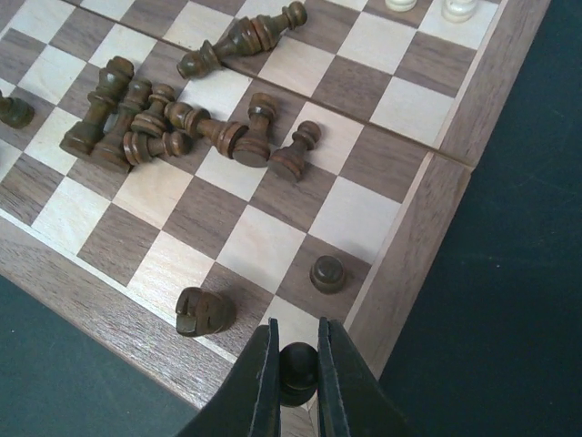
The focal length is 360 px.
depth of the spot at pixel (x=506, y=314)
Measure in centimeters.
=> The camera is 16.0 cm from the spot at pixel (x=506, y=314).
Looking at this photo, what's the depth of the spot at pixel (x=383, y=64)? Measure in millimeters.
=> The spot at pixel (x=383, y=64) sits about 173 mm away.
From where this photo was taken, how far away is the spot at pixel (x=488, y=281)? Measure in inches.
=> 6.5 in.
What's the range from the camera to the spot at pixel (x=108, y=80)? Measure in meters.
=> Somewhere near 0.172 m.
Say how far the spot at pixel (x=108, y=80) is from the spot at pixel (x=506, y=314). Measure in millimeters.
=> roughly 218 mm
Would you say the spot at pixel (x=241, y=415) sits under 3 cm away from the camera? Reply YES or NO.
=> NO
